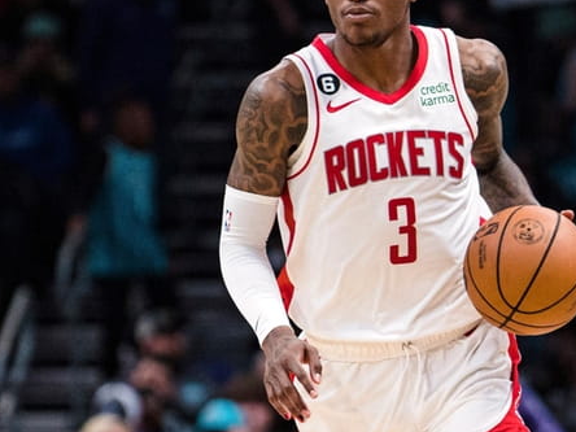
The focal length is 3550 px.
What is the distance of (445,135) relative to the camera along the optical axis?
38.6ft

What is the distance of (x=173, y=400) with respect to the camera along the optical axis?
22.0m

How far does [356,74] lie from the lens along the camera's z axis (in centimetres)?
1189

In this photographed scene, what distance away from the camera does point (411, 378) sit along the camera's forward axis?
38.3ft

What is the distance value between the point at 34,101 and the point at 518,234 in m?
15.7

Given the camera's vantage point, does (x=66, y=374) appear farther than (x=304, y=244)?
Yes

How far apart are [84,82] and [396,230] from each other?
50.5 feet

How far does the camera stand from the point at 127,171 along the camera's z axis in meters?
25.0

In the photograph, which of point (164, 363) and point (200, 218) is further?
point (200, 218)

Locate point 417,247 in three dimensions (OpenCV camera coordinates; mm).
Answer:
(425, 102, 11676)

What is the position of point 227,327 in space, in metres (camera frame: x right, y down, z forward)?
(-0.44, 0.81, 25.93)

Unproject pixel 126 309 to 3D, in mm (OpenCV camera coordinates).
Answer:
(-1136, 657, 25004)

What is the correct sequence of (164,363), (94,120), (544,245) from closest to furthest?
1. (544,245)
2. (164,363)
3. (94,120)

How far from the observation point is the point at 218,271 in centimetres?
2757

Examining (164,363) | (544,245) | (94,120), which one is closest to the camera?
(544,245)

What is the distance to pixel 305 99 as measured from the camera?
1172 cm

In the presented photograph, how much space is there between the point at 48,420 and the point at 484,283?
15.0 meters

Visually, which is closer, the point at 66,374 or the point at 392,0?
the point at 392,0

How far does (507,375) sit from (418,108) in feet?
3.17

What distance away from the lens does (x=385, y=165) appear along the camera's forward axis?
11590 mm

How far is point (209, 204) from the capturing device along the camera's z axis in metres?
28.5

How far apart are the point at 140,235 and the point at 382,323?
13.4 m

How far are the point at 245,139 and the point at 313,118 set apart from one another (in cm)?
23
